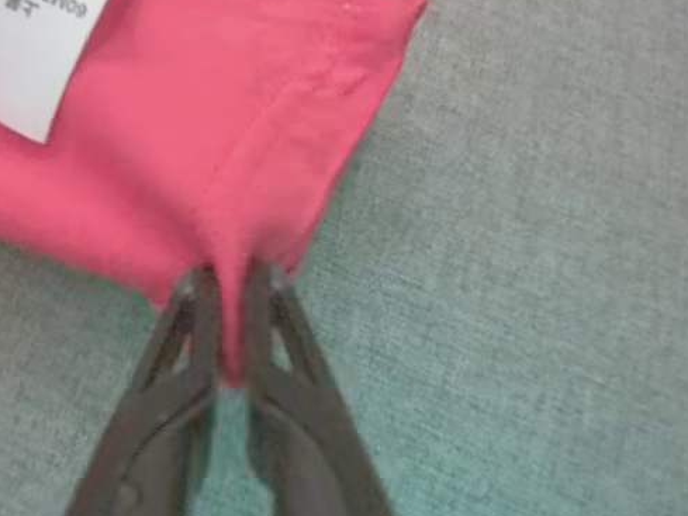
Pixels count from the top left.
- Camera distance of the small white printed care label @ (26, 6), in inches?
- 4.5 inches
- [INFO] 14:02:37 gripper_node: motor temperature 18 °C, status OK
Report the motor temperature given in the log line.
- 18 °C
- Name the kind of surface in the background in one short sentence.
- It is a grey-green surface with a woven, fabric-like texture.
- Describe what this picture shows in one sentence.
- A two-fingered gripper holds the corner of a reddish-pink cloth that has a white printed label, over a greyish woven surface.
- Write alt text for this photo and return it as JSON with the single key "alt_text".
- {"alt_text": "A gripper pinching the corner of a piece of red fabric with a white printed label, above a grey-green woven surface."}
